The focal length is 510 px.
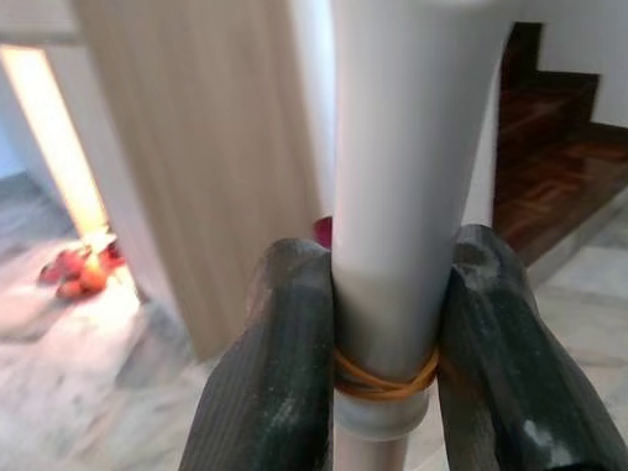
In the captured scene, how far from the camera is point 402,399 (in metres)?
0.089

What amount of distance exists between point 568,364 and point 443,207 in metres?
0.027

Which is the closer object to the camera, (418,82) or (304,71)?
(418,82)

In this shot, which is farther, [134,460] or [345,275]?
[134,460]

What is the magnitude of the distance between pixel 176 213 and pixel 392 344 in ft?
3.436

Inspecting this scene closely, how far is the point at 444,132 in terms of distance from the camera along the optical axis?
6.4cm

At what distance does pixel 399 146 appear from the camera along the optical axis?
64mm

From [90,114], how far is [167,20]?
0.257 m

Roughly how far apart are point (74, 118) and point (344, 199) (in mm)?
1287

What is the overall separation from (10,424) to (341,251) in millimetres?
1368

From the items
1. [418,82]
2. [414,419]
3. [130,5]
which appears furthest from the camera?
[130,5]

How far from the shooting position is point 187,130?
3.393ft

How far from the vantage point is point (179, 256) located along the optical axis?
1122 millimetres

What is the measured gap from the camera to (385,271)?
0.074 m

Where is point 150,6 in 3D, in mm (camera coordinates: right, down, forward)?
(-293, -412, 928)

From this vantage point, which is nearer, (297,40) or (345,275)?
(345,275)

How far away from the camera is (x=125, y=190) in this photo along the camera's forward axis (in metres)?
1.090

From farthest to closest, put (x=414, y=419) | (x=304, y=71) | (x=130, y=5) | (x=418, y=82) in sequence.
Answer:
1. (x=304, y=71)
2. (x=130, y=5)
3. (x=414, y=419)
4. (x=418, y=82)

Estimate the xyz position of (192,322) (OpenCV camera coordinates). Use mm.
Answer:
(-282, 203, 1199)

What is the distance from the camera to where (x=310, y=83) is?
1.137 metres

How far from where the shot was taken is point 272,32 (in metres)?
1.069

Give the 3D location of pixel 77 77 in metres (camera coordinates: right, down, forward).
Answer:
(-0.463, -0.312, 1.023)
